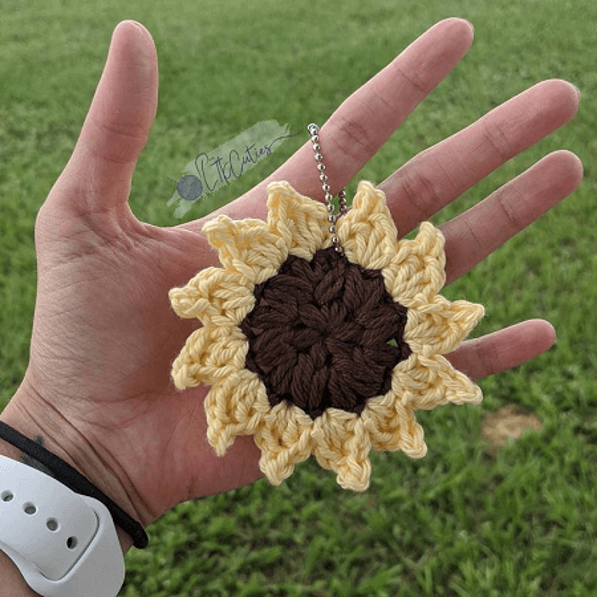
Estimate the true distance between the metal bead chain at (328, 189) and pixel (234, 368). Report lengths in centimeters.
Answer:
About 6.1 cm
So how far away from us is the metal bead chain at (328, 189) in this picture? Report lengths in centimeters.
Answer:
About 28.8 cm
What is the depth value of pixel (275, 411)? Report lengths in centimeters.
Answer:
About 27.1 cm
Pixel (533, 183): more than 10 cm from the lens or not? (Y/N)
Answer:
Y
